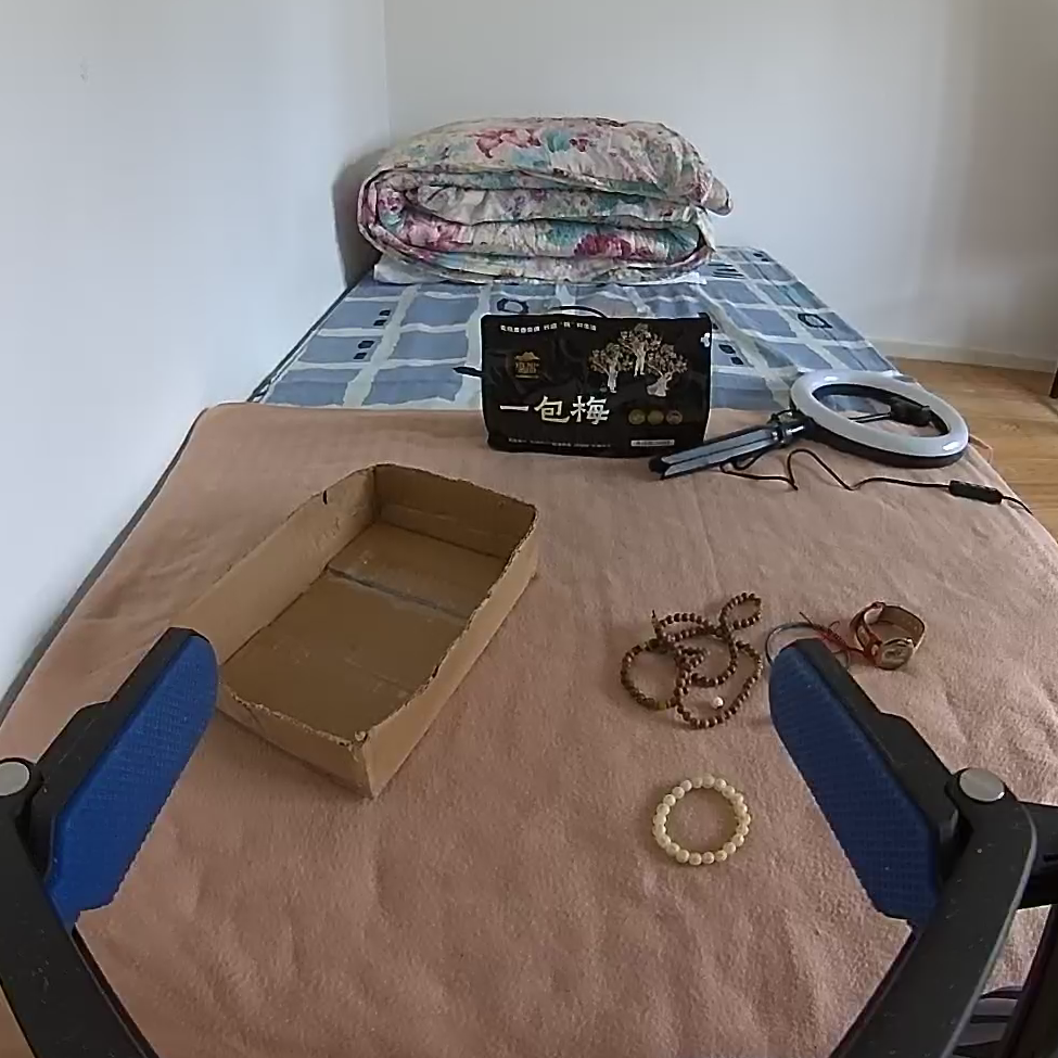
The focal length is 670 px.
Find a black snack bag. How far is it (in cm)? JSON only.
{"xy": [571, 383], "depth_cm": 68.2}
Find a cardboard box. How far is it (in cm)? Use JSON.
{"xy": [348, 627], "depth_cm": 48.8}
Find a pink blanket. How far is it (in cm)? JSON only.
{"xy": [493, 937], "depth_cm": 28.6}
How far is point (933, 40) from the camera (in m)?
1.342
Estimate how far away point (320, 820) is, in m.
0.348
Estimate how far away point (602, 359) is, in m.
0.669
